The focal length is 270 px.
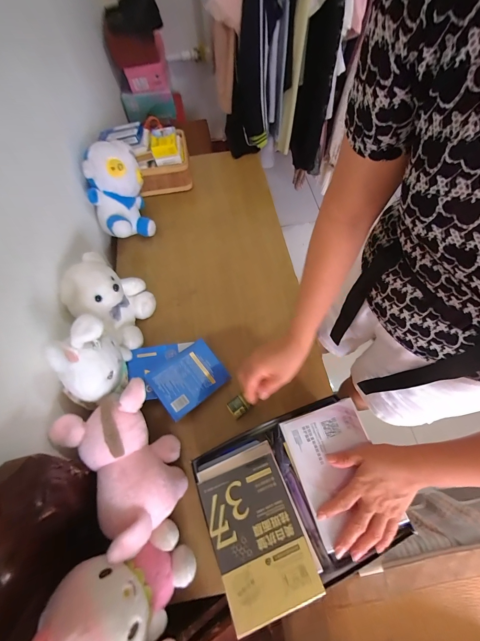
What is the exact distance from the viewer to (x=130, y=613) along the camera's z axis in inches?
13.28

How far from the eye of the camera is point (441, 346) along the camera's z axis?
35.9 cm

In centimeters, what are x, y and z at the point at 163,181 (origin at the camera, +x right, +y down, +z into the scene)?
(-24.8, -44.9, 86.0)

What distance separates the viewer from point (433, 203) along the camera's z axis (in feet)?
0.71

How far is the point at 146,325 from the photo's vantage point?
2.279 feet

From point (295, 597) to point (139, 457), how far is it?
29.7cm

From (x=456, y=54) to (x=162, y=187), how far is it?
85.5 cm

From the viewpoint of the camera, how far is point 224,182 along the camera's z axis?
35.68 inches

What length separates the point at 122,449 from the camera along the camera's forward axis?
0.44 meters

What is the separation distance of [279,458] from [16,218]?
1.82 meters

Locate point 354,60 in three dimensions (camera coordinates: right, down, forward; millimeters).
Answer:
(367, -834, 852)

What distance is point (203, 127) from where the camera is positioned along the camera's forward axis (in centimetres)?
130.6

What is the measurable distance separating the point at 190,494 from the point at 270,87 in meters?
1.22

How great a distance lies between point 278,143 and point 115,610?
1327 mm

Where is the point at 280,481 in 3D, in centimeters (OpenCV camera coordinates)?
(6.2, 25.2, 41.4)

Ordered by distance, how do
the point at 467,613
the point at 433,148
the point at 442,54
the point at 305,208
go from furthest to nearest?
the point at 305,208, the point at 467,613, the point at 433,148, the point at 442,54

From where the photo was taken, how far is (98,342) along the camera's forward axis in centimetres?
44.5

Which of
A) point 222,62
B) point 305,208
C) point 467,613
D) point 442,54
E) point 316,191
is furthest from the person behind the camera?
point 305,208

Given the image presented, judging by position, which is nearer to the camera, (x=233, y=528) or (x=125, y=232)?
(x=233, y=528)

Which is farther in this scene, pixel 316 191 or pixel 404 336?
pixel 316 191

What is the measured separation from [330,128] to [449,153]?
1043mm

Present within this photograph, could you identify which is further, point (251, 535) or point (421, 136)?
point (251, 535)

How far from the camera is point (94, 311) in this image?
21.59 inches
